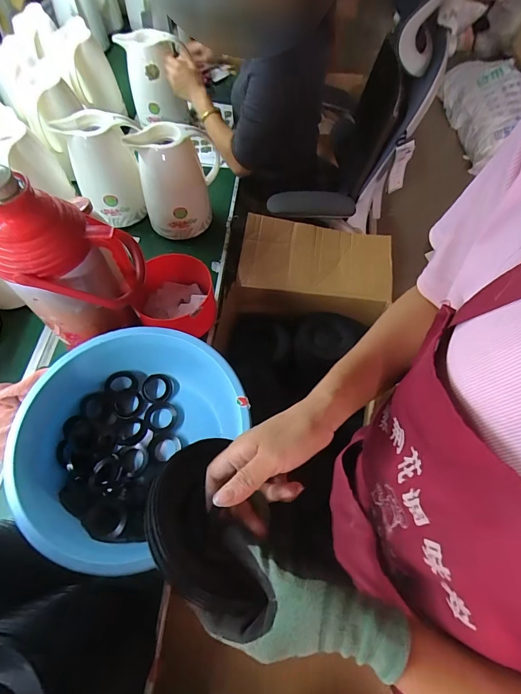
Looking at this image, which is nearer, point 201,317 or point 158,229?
point 201,317

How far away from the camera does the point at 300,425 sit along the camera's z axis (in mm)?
321

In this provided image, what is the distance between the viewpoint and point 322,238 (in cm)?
98.1

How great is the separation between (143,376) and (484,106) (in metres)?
2.58

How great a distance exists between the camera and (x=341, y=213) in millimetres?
1083

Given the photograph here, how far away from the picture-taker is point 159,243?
3.204ft

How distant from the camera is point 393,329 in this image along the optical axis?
39.0 cm

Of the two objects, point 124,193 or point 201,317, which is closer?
point 201,317

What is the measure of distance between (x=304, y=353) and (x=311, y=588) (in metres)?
0.68

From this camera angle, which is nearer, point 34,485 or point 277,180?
point 34,485

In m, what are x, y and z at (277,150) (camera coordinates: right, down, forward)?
(0.054, -0.638, 1.162)

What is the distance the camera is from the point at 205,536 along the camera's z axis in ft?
1.10

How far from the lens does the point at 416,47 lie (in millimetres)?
807

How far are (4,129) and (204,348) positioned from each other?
780mm

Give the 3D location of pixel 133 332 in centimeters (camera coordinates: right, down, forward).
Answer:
(-22.3, -2.5, 63.2)

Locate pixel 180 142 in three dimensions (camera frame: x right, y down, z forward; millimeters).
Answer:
(-175, -446, 782)

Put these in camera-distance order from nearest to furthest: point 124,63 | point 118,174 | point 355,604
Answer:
1. point 355,604
2. point 118,174
3. point 124,63

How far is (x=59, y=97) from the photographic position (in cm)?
95.2

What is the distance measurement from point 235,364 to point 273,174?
0.65 m

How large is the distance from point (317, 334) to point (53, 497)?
2.193 ft

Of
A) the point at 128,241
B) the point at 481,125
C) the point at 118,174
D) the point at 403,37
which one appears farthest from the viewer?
the point at 481,125

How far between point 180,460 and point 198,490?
3.5cm

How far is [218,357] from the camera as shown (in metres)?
0.62
